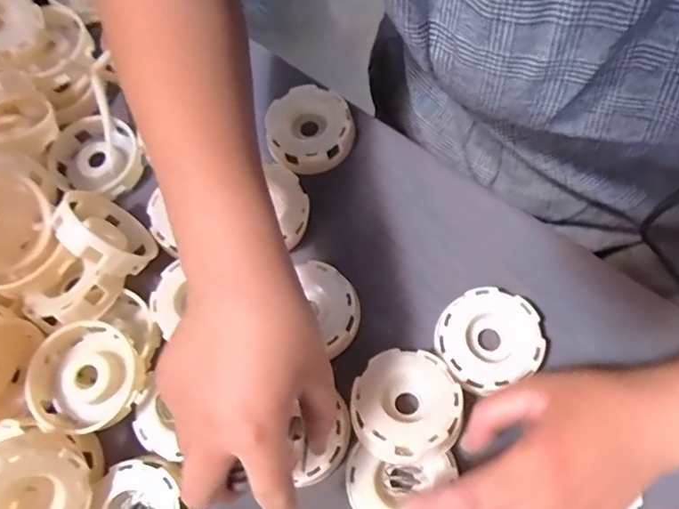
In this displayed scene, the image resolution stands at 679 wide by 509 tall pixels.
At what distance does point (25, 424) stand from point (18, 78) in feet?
0.831

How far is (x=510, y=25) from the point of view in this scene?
0.723ft

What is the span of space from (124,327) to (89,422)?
0.207 feet

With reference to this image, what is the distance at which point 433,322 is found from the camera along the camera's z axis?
0.363 metres

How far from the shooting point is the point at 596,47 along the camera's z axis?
0.217 metres

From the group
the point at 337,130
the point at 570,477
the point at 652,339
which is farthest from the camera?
the point at 337,130

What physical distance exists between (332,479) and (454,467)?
7.6cm

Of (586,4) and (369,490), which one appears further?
(369,490)

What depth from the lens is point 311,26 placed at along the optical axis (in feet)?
4.138

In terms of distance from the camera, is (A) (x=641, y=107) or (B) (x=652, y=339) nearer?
(A) (x=641, y=107)

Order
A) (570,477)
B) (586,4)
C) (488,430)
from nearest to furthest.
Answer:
(586,4) < (570,477) < (488,430)

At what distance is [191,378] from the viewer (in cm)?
24.5

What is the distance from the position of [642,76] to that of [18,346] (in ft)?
1.291

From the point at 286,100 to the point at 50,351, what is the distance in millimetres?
242

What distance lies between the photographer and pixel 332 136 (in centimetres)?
39.6

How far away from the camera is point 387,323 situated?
14.44 inches

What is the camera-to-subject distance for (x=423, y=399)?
321 mm

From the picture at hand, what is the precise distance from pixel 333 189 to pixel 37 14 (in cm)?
27.5

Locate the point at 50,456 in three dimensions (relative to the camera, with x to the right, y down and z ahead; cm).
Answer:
(-16.0, 11.2, 30.3)

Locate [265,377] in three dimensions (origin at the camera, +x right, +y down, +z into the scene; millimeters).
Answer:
(-33, 55, 239)

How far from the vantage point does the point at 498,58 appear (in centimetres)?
23.7

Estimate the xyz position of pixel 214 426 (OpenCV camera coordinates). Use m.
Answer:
(-0.055, 0.075, 0.236)

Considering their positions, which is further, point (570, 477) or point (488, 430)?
point (488, 430)
